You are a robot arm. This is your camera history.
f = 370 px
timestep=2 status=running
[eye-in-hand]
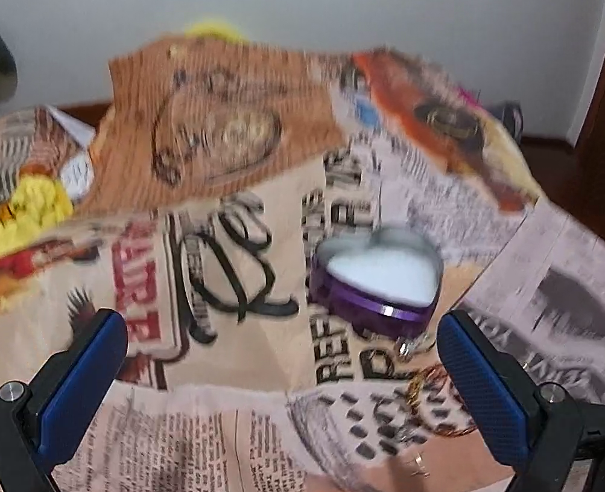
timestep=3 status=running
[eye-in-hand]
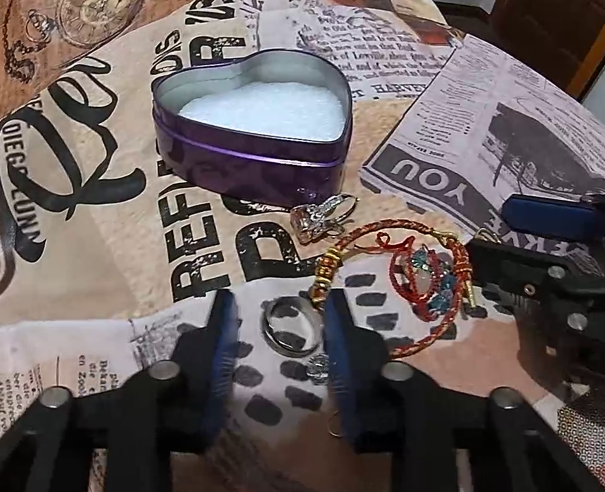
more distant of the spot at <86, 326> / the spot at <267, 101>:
spot at <267, 101>
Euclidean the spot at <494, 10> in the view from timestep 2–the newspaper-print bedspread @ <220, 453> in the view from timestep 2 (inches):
71.6
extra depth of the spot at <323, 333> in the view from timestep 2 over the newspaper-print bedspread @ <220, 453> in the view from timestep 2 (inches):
2.9
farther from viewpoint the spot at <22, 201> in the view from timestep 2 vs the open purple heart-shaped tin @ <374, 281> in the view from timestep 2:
spot at <22, 201> in the view from timestep 2
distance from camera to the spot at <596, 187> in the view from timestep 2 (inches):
61.0
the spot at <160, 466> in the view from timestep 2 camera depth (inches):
6.5
